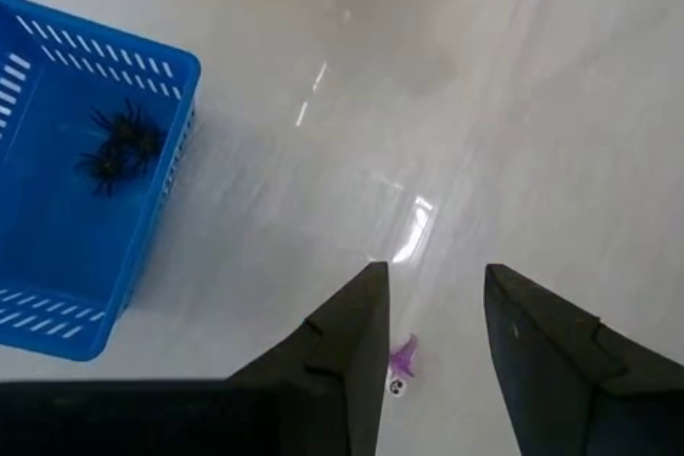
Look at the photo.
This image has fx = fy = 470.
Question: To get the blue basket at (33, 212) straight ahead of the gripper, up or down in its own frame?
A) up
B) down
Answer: B)

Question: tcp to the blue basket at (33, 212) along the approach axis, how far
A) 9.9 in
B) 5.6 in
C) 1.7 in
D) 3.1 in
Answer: B)

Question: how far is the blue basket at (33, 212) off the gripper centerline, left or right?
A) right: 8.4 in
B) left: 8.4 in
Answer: B)

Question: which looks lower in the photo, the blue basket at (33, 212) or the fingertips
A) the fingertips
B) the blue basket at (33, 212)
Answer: A)

